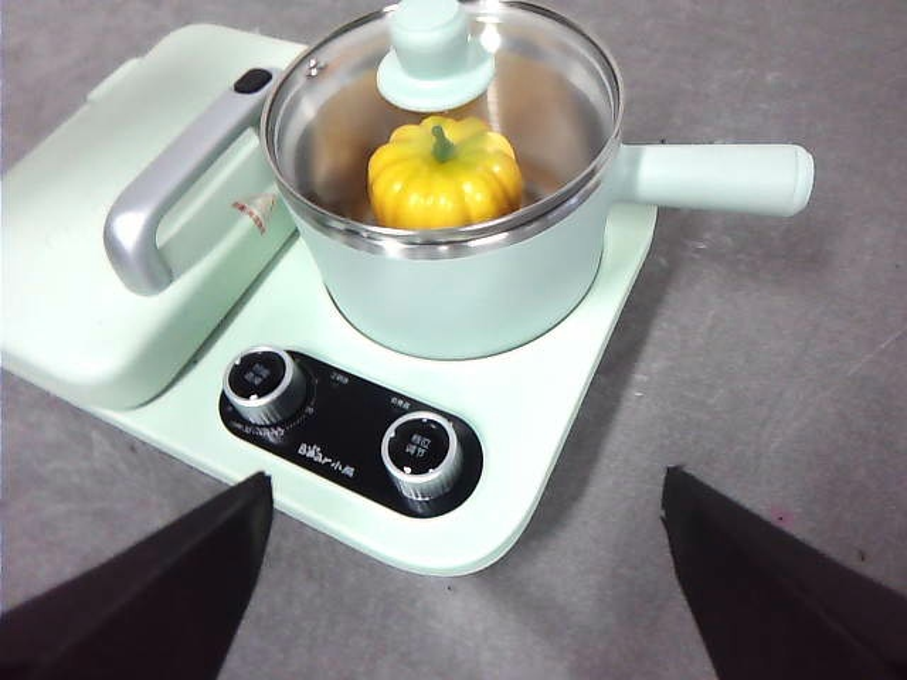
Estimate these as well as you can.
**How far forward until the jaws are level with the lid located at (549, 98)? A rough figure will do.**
That'd be 22 cm.

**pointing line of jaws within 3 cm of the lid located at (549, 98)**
No.

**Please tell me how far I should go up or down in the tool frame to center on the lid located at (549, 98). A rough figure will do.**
The up/down move of the end effector in its own frame that lines it up with the lid located at (549, 98) is 7 cm up.

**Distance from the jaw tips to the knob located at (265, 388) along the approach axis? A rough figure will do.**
Around 16 cm forward.

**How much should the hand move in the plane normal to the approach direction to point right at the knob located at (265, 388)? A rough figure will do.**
It's 9 cm to the left and 5 cm down in the gripper's frame.

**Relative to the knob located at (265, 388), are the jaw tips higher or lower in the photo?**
In the photo, the jaw tips appear lower than the knob located at (265, 388).

